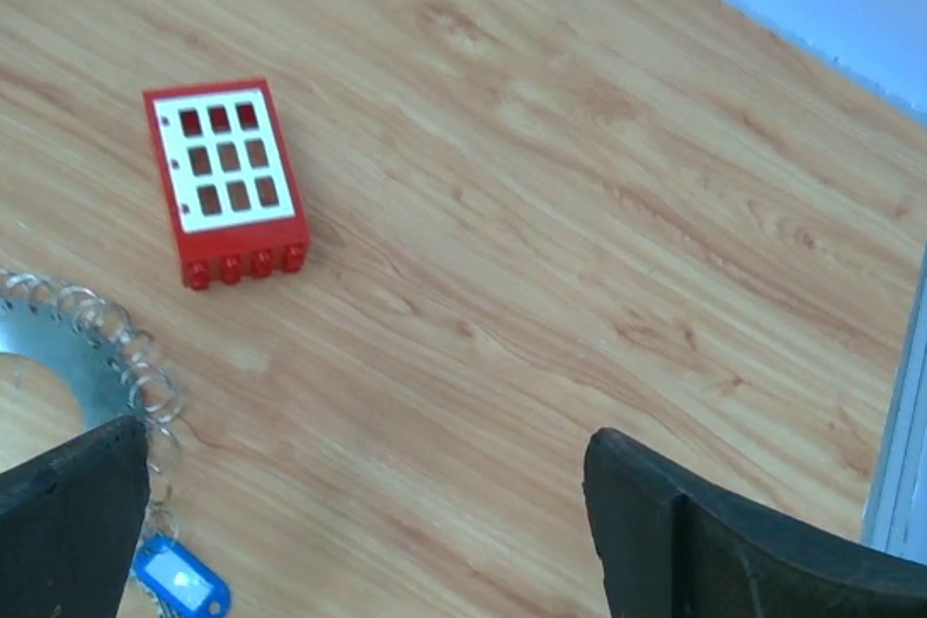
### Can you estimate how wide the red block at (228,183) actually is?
about 6.1 cm

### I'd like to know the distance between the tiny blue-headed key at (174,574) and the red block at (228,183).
about 18.6 cm

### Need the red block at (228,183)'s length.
about 9.9 cm

